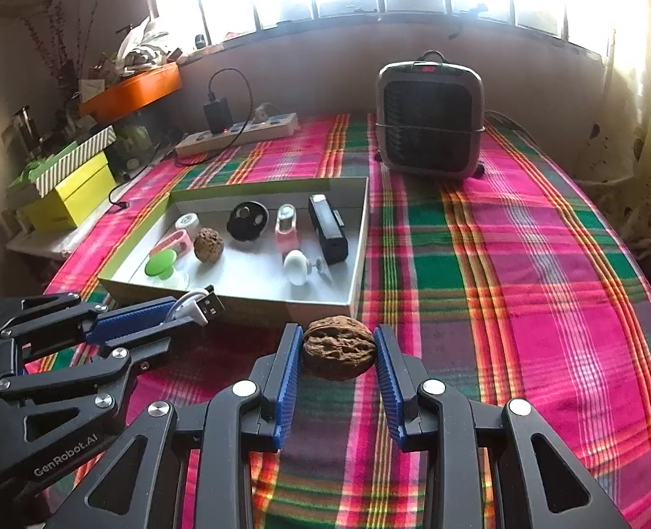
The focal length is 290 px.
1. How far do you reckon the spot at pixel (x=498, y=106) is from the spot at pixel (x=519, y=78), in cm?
Roughly 8.7 centimetres.
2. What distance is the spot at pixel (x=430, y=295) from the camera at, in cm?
About 20.1 centimetres from the camera.
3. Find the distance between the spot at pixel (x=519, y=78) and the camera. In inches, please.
I'd estimate 16.4 inches.
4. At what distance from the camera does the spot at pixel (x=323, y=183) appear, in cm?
The spot at pixel (x=323, y=183) sits about 27.1 centimetres away.
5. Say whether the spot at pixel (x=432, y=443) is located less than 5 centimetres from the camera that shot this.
no
